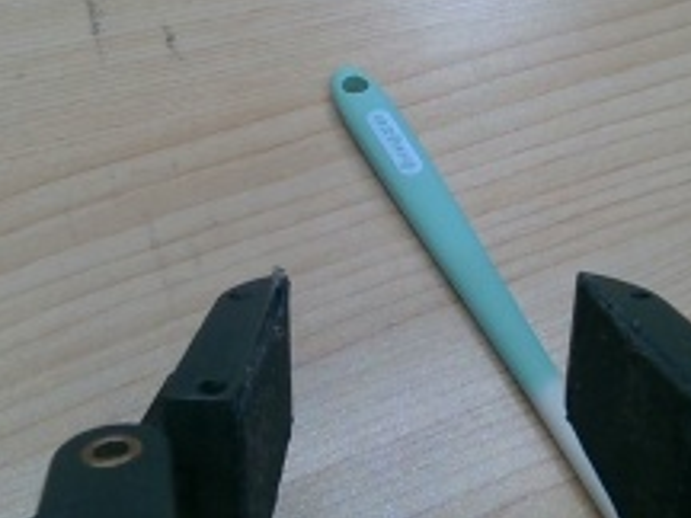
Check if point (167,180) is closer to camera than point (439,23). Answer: yes
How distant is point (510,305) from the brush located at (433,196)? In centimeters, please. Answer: The 3D distance between the brush located at (433,196) and point (510,305) comes to 3.5 centimetres.
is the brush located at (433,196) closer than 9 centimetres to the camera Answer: no
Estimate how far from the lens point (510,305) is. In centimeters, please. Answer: The photo places point (510,305) at a depth of 16.6 centimetres.
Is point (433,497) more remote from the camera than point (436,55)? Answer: no
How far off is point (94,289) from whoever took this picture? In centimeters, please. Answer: The distance from the camera to point (94,289) is 17.3 centimetres.
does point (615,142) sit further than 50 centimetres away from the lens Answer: no
